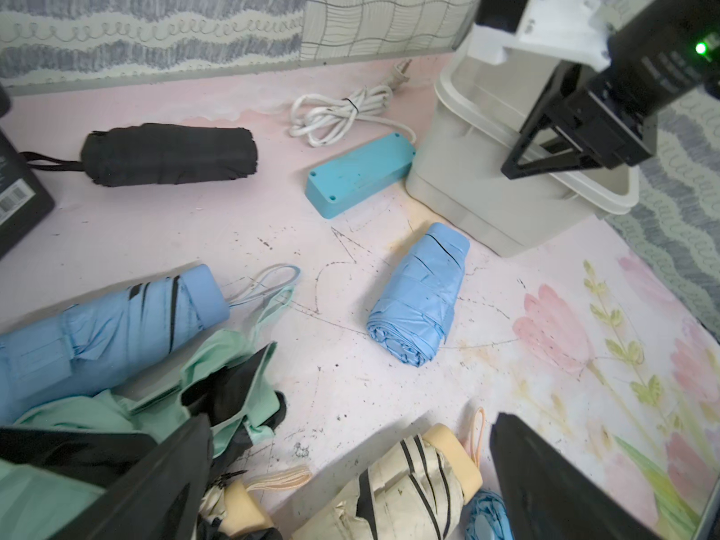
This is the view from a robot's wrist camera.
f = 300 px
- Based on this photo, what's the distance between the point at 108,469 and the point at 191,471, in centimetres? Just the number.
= 12
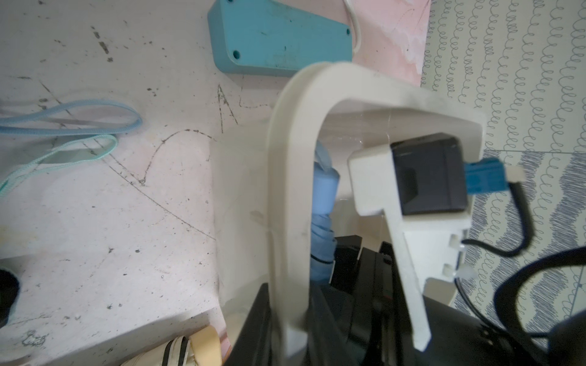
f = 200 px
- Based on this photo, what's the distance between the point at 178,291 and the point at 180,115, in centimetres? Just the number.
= 15
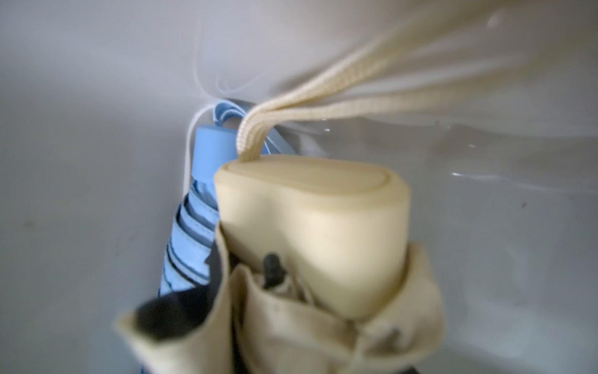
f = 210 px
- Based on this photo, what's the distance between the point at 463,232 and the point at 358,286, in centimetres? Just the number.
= 8
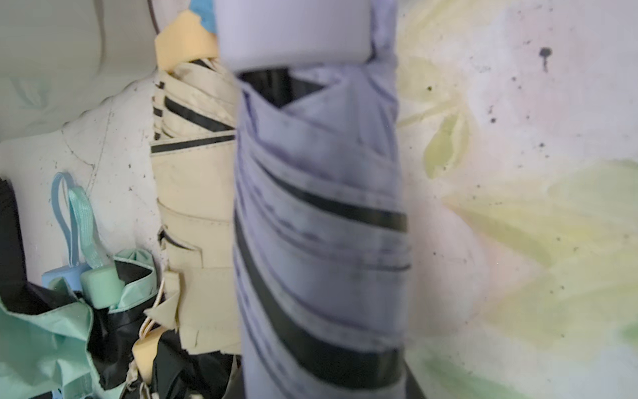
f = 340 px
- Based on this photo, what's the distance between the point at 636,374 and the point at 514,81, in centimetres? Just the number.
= 10
